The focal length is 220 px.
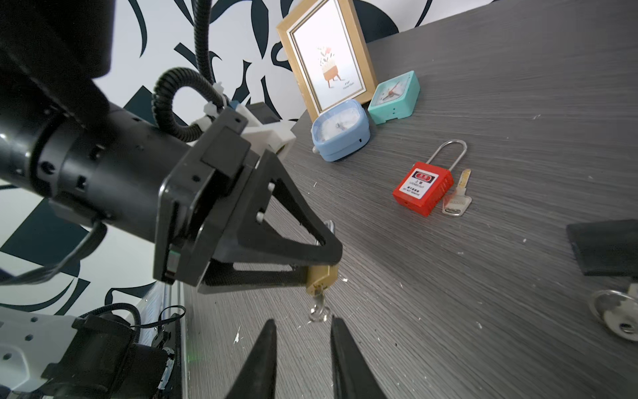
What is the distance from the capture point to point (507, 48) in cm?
28.1

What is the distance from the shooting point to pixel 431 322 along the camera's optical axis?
0.180 meters

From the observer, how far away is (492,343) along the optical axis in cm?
15.3

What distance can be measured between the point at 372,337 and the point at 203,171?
0.197 m

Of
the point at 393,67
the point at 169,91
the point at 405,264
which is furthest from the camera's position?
the point at 393,67

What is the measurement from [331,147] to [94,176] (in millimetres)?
293

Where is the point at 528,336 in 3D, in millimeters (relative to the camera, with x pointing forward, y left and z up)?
(144, -145, -82)

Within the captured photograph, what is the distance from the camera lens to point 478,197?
0.208 m

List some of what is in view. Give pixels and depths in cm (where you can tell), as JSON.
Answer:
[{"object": "red padlock", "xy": [423, 188], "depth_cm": 22.7}, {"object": "small key", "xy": [319, 308]}, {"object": "flat key", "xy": [457, 200], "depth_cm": 21.7}, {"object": "table", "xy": [483, 311], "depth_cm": 16.4}]

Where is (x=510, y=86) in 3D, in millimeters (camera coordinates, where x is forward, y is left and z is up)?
(249, -230, 120)

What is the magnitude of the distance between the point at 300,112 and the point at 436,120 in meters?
0.446

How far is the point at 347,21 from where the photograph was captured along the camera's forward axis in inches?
14.53

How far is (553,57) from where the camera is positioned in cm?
23.6

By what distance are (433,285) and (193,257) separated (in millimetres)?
191

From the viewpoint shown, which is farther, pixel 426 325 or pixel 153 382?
pixel 153 382

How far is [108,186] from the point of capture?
10.0cm

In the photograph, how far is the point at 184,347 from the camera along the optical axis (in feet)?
1.222

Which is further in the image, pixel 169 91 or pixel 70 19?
pixel 169 91
